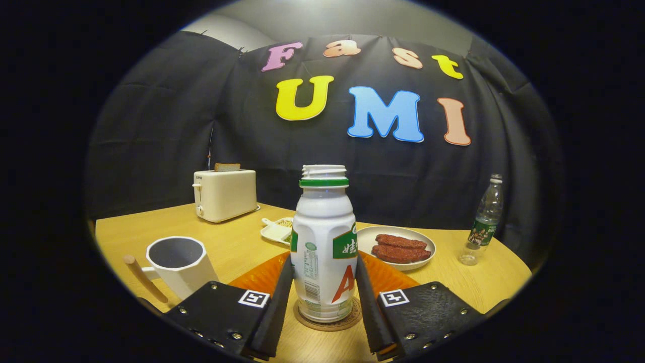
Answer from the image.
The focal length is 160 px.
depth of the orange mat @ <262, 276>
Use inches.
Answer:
The depth is 3.6 in.
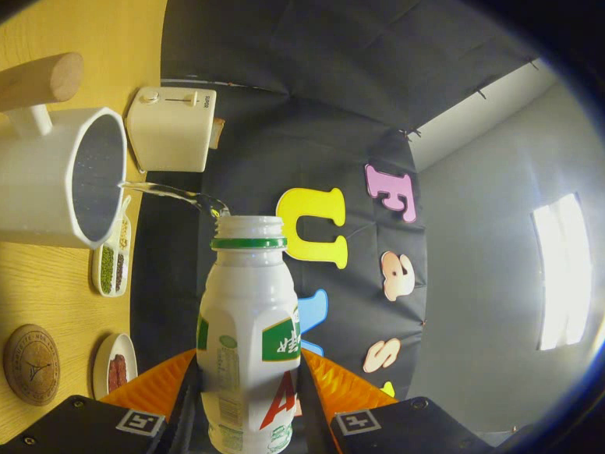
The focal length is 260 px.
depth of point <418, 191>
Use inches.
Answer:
The depth is 59.6 in.
